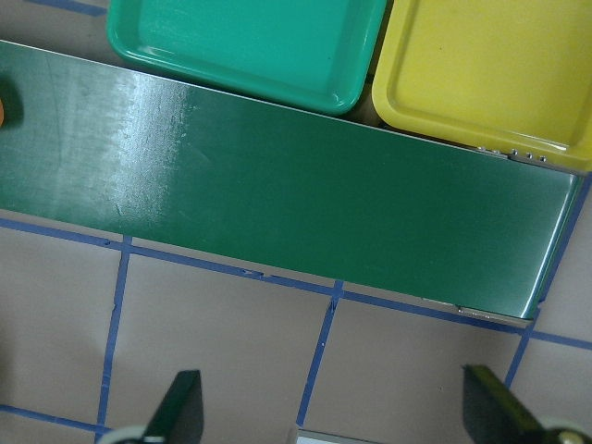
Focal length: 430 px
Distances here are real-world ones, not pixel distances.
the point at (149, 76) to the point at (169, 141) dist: 2.3 in.
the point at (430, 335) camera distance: 20.3 in.
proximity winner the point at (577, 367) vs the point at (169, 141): The point at (169, 141).
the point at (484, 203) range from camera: 16.1 in.
